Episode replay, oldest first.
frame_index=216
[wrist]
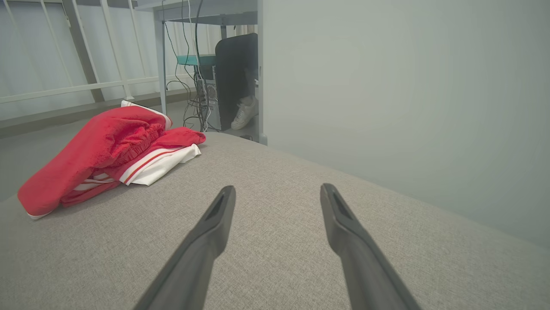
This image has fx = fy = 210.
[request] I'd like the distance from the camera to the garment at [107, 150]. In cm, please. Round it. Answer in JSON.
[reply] {"result_cm": 29}
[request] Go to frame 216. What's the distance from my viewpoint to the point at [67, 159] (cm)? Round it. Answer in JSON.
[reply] {"result_cm": 28}
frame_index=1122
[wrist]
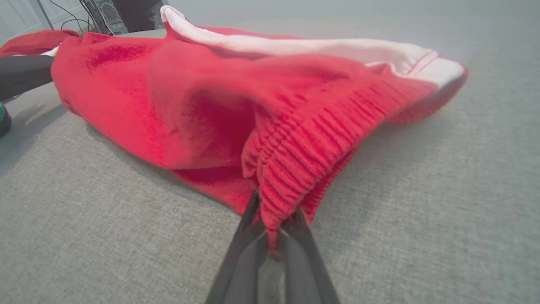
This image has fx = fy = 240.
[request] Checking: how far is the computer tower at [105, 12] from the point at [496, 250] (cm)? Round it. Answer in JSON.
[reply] {"result_cm": 136}
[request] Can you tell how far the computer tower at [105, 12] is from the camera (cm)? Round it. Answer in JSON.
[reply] {"result_cm": 100}
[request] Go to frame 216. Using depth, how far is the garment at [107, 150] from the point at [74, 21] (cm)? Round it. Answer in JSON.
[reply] {"result_cm": 182}
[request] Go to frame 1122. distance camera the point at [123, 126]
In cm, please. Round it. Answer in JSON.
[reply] {"result_cm": 14}
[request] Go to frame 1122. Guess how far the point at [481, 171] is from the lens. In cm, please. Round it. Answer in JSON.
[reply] {"result_cm": 10}
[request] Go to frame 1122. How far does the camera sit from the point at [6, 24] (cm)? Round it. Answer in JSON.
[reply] {"result_cm": 131}
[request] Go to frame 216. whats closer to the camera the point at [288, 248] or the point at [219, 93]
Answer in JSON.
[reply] {"result": "point at [288, 248]"}
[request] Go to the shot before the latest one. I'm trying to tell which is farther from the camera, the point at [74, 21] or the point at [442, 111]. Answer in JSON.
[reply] {"result": "point at [74, 21]"}
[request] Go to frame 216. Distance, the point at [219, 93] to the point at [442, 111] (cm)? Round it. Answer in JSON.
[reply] {"result_cm": 102}
